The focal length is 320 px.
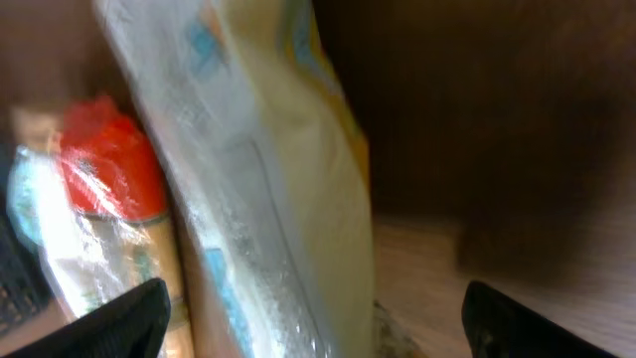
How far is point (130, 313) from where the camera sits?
7.6 cm

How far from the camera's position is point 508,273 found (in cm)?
9.9

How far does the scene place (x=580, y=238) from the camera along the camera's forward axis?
8.5 cm

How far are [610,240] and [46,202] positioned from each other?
0.310 metres

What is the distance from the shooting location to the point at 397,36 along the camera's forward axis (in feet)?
0.320

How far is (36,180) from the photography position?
0.231 m

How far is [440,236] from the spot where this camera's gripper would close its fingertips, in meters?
0.047

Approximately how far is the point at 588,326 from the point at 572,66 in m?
0.071

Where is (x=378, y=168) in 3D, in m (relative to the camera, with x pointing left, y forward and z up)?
(-0.023, 0.115, 0.003)

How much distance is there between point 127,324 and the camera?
0.075 m

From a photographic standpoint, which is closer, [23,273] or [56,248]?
[56,248]

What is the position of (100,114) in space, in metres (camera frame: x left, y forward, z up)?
(0.122, 0.182, 0.036)

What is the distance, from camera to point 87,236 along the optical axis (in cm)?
20.7

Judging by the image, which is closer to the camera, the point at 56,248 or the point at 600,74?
the point at 600,74

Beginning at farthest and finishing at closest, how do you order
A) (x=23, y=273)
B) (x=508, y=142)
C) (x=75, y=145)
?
1. (x=23, y=273)
2. (x=75, y=145)
3. (x=508, y=142)

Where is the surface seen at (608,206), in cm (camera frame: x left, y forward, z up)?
(-7.3, 7.9, -0.7)

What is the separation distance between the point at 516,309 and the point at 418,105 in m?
0.060

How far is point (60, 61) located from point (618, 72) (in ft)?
1.194

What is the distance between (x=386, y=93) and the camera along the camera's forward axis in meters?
0.105

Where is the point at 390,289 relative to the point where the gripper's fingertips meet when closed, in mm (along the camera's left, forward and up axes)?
(-30, 35, -10)

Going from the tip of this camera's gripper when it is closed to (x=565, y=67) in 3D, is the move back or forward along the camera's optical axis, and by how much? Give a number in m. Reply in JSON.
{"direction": "back", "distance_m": 0.019}

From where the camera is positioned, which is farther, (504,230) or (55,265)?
(55,265)

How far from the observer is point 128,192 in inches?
7.27

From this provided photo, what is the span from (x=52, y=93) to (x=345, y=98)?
0.345m

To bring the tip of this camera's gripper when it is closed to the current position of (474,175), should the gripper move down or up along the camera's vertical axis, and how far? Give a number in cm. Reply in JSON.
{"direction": "up", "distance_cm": 3.6}

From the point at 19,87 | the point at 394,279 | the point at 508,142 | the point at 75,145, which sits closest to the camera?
the point at 508,142
